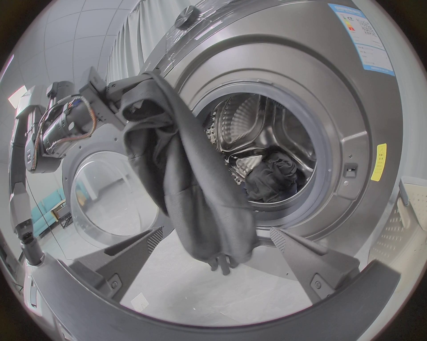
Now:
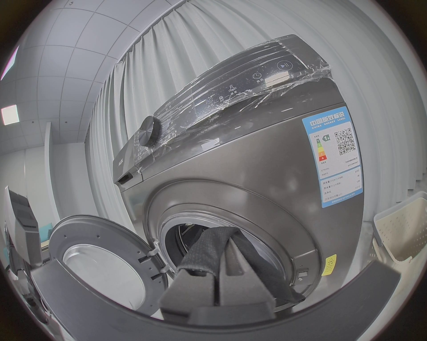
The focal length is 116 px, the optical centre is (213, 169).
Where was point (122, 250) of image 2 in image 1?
hidden
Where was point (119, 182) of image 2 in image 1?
hidden
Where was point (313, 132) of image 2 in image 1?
moved
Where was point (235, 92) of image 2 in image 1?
out of view
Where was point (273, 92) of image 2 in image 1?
out of view
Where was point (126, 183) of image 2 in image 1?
hidden
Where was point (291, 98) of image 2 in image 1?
out of view
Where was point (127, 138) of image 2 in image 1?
hidden
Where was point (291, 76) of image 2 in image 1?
out of view
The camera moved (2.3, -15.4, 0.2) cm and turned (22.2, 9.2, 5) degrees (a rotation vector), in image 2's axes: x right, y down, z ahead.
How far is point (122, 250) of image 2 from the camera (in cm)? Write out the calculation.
Same point in image 1: hidden, so can't triangulate
Estimated depth ≈ 23.6 cm
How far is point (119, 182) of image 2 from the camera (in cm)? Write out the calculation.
Same point in image 1: hidden, so can't triangulate
Estimated depth ≈ 31.7 cm
